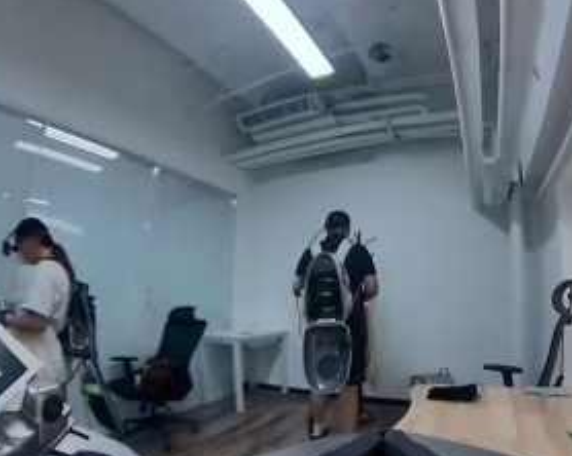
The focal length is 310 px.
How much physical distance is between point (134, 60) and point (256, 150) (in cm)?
158.7

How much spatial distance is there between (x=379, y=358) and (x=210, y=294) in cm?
205.5

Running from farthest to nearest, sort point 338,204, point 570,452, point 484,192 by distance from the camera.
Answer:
point 338,204 > point 484,192 > point 570,452

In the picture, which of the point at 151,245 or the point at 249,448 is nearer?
the point at 249,448

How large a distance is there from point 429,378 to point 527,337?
986 mm

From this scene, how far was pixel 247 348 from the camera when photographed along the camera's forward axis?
12.405ft

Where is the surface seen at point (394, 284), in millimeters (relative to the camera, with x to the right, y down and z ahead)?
(1057, 552, 2915)

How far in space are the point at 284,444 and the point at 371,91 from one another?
3.341 meters

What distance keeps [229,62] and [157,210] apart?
1612mm

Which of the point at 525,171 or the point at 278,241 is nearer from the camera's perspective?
the point at 525,171

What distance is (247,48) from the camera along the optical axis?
2907 millimetres

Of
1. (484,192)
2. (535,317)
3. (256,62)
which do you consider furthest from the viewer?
(256,62)

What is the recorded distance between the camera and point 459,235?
2649 millimetres

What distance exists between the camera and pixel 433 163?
116.94 inches

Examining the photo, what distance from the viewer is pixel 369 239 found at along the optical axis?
3182mm

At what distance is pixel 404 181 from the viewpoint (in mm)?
3105

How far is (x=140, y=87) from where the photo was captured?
2996 mm

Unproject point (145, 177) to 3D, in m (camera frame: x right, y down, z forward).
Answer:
(-1.398, -0.511, 3.172)

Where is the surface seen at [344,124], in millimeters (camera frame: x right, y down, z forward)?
(558, -1071, 3138)

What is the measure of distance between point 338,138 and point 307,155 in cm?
47.7

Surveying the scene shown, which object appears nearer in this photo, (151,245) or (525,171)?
(525,171)

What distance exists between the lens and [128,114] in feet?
9.543

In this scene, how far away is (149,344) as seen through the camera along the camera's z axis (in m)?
2.920
